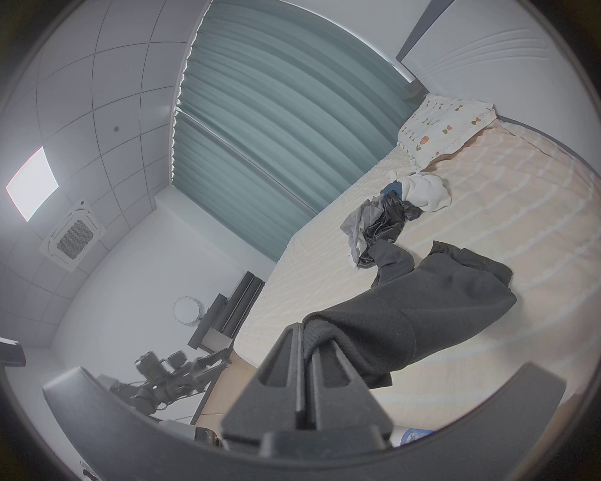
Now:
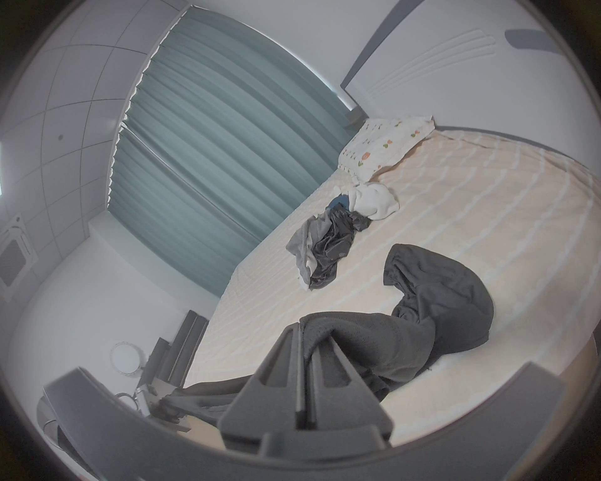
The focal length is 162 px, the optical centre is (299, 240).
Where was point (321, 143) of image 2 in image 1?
[379, 117]
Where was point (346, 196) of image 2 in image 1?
[399, 184]
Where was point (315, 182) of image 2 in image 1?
[374, 157]
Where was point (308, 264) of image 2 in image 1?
[358, 246]
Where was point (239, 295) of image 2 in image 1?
[294, 263]
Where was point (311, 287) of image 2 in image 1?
[358, 266]
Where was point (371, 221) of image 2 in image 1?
[422, 212]
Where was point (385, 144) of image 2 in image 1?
[444, 130]
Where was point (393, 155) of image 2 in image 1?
[453, 143]
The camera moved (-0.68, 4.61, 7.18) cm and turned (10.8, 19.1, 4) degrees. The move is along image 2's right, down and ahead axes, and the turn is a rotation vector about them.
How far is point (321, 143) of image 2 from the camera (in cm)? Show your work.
Match in image 1: (379, 117)
Lens distortion: too large to triangulate
Depth ≈ 141.4 cm
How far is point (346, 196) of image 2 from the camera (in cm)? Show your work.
Match in image 1: (399, 184)
Lens distortion: too large to triangulate
Depth ≈ 55.6 cm
